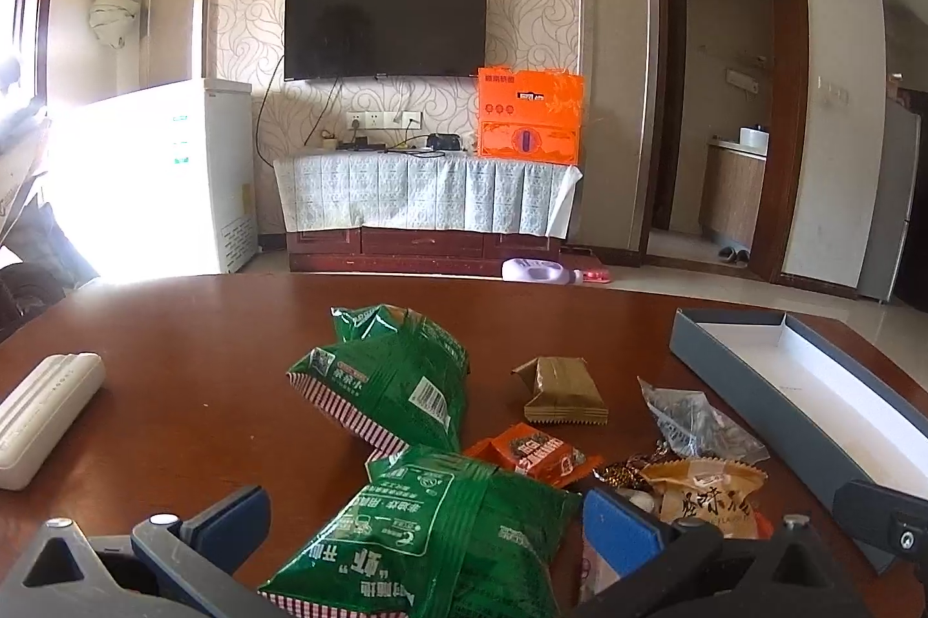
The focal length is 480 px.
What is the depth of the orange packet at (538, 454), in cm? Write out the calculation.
Real size ≈ 7.4 cm
Endpoints: (489, 437), (590, 473)
Size in pixels = √((590 - 489)² + (473 - 437)²) = 107 px
Depth = focal length · real size / size in pixels = 480 · 7.4 / 107 = 33.2 cm
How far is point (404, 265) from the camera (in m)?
2.189
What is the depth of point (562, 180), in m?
1.871
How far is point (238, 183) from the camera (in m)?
2.111
